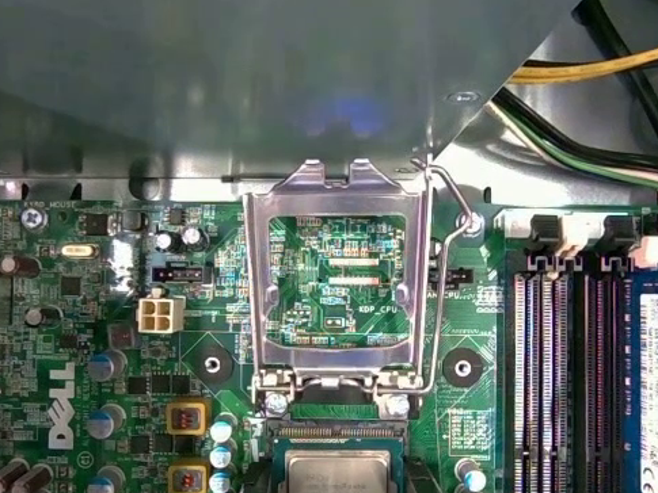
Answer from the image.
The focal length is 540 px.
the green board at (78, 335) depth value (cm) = 16.0
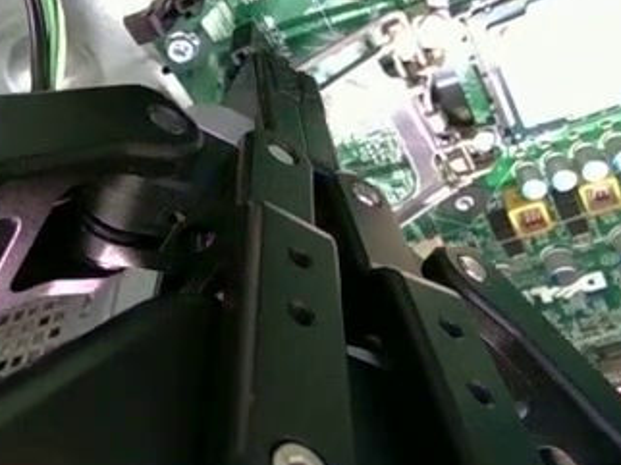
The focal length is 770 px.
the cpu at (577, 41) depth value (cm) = 17.1
